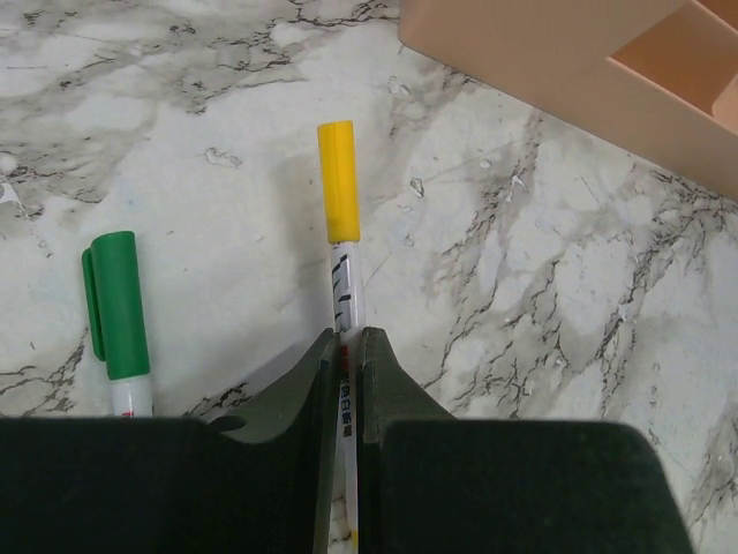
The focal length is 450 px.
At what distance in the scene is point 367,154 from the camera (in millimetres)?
182

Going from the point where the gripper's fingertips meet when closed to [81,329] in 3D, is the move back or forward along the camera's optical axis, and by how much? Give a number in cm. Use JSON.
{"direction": "back", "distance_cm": 1.9}

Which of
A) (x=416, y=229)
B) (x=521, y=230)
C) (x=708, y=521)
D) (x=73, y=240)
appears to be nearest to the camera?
(x=73, y=240)

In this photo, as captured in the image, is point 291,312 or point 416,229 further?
point 416,229

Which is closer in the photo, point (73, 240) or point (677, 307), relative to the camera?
point (73, 240)

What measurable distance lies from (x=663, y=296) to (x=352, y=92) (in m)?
0.204

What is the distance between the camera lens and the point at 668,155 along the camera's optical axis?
0.262 metres

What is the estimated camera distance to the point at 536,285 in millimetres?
211

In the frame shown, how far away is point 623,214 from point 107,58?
0.251 meters

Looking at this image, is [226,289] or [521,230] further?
[521,230]

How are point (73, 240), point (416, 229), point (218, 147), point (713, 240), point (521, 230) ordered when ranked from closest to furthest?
point (73, 240)
point (218, 147)
point (416, 229)
point (521, 230)
point (713, 240)

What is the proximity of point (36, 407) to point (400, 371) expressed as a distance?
0.101 m

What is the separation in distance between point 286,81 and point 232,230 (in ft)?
0.209

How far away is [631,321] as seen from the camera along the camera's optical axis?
237 mm

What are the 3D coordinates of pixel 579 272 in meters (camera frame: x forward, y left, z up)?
(0.225, -0.103, 0.005)

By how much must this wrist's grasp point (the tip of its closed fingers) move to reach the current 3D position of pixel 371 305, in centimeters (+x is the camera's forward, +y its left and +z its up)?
(2.3, -0.7, 1.0)

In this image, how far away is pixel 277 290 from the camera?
0.515ft

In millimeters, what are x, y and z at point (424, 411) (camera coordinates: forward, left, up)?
(80, -9, -23)

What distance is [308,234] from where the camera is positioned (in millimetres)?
165

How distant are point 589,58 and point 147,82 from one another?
179 mm

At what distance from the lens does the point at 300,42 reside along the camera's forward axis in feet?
0.583

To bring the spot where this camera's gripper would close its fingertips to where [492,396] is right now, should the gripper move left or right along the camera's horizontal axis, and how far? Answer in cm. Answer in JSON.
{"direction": "right", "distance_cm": 5.7}

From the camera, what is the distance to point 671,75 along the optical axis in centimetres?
23.5

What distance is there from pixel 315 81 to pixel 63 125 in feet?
0.290

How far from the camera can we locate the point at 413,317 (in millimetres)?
179

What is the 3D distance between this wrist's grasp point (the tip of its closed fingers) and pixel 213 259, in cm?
5.3

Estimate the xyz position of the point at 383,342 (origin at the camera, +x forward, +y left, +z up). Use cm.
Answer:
(12.8, -0.3, -1.7)
